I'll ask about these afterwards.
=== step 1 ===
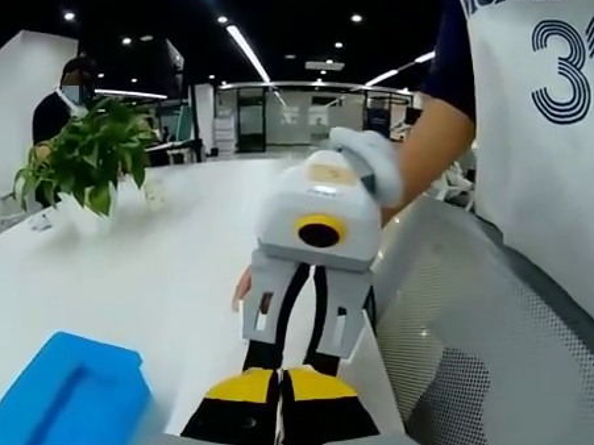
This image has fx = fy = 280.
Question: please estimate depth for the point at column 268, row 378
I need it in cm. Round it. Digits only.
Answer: 10

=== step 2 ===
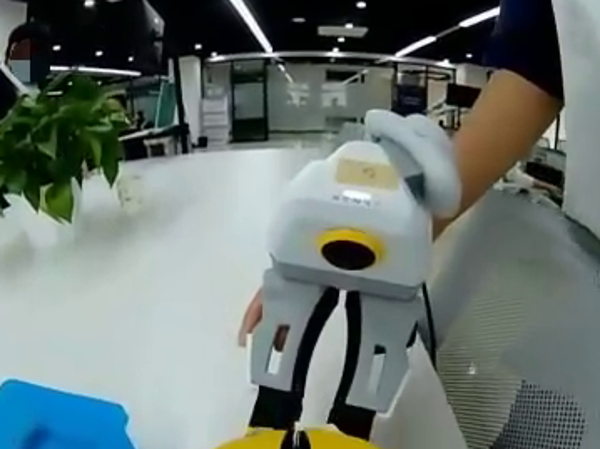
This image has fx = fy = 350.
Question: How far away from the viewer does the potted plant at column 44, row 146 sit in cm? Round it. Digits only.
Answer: 45

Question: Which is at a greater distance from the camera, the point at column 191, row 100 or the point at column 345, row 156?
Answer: point at column 191, row 100

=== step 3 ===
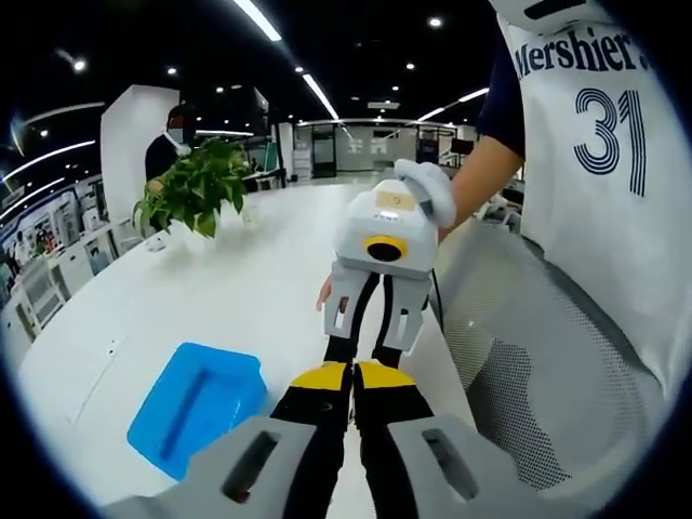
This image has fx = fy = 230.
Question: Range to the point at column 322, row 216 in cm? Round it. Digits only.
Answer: 88

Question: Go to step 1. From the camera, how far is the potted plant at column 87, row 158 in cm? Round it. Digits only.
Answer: 45

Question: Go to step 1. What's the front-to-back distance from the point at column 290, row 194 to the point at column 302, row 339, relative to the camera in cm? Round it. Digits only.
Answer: 15

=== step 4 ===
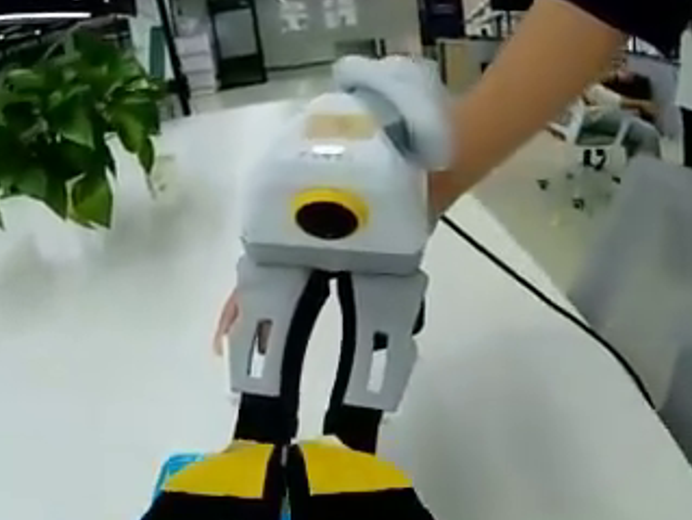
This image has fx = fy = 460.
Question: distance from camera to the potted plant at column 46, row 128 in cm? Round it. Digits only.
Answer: 45

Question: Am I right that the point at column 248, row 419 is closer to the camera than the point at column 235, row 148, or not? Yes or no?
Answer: yes

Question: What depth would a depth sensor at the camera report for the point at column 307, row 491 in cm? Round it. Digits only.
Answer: 9

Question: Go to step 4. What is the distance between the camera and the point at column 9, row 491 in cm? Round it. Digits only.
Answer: 25

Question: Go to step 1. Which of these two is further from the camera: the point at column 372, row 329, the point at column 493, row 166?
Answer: point at column 372, row 329

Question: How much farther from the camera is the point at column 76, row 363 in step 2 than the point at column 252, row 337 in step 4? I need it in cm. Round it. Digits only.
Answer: 9

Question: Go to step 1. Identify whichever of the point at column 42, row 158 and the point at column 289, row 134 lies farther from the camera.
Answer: point at column 289, row 134

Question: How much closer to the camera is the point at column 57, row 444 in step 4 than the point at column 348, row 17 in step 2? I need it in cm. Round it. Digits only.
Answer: 426

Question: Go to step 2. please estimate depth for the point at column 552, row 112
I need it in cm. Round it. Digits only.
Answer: 26

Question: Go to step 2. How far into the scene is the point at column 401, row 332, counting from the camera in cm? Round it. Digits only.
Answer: 17

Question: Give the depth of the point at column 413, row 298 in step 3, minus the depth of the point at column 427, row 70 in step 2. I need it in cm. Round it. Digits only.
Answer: -504

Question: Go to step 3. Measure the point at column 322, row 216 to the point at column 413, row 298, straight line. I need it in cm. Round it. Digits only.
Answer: 75

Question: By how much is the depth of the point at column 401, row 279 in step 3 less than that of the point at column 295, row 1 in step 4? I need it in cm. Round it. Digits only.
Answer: 461

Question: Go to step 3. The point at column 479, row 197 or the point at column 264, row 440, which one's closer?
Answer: point at column 264, row 440

